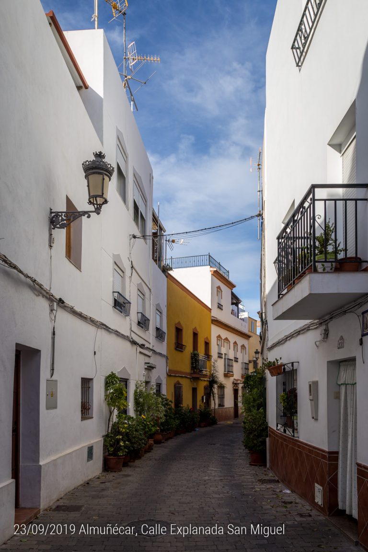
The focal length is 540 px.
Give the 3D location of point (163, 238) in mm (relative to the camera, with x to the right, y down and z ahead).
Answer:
(-861, -1569, 22812)

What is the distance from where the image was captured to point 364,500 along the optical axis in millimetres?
5820

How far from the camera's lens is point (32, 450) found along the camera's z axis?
305 inches

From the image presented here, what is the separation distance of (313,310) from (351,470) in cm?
205

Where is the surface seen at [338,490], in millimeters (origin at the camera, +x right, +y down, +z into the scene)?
(2031, 2824, 7094)

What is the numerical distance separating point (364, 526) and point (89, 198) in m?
5.93

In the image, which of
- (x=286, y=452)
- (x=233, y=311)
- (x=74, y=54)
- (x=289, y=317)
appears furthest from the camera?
(x=233, y=311)

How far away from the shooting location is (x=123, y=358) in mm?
14312

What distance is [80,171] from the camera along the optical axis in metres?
10.4

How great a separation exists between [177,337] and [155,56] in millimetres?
12506

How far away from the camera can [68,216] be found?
950cm

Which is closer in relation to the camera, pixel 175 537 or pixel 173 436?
pixel 175 537

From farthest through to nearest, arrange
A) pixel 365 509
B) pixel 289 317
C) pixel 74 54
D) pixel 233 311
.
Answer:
pixel 233 311 > pixel 74 54 > pixel 289 317 > pixel 365 509

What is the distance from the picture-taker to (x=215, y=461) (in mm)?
14070

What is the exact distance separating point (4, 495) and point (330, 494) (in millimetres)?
4140

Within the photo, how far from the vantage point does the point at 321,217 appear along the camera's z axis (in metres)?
8.00

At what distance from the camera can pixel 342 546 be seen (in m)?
6.06

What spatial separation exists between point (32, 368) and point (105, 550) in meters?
2.86

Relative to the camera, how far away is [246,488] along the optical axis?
32.5 ft

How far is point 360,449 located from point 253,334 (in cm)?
4121

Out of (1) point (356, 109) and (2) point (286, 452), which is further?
(2) point (286, 452)

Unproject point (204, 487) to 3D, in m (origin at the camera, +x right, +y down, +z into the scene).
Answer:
(0.39, 3.94, 10.07)

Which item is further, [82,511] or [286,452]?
[286,452]
